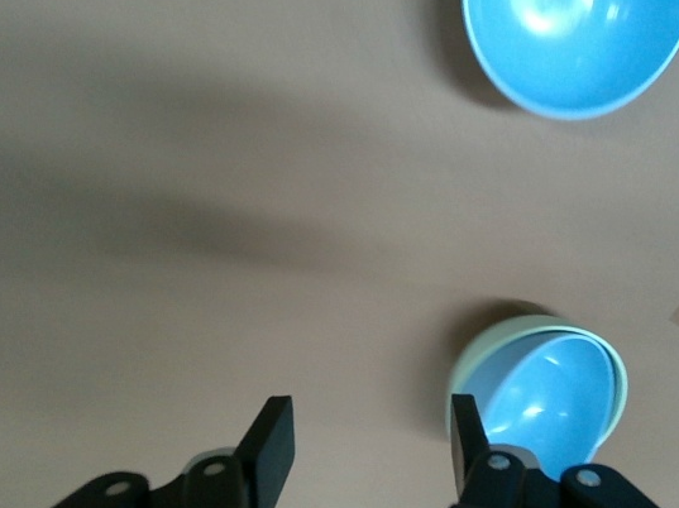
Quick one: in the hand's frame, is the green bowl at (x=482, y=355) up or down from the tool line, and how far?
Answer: 0.036 metres down
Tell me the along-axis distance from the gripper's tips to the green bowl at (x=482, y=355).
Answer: 0.168 metres
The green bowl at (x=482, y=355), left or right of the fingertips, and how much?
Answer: 0.064 metres right
